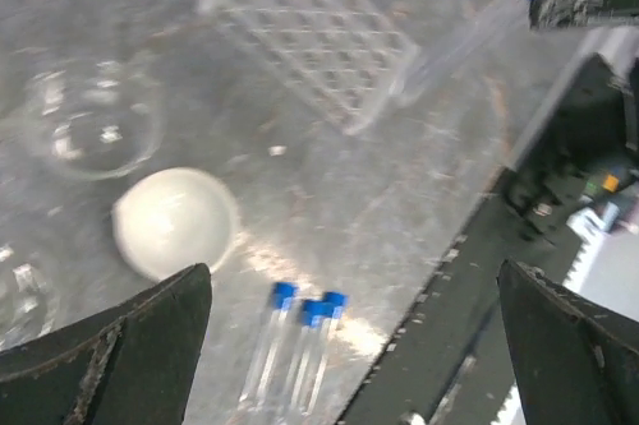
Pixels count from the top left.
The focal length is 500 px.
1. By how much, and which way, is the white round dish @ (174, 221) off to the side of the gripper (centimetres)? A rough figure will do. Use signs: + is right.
-11
